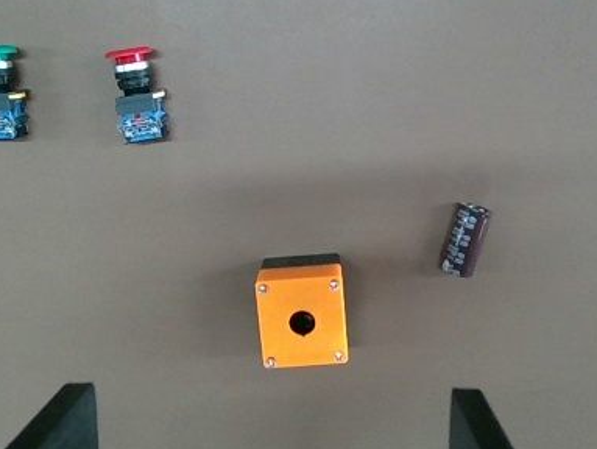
Question: So how far away from us is pixel 214,102 in this picture? Give it in cm. Format: JSON
Answer: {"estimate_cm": 52.5}

Question: What's the depth of pixel 406,342 in this frame? Give it in cm. Format: JSON
Answer: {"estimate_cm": 58.1}

Question: How much distance separates the camera from pixel 568,234? Give it in cm. Format: JSON
Answer: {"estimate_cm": 54.6}

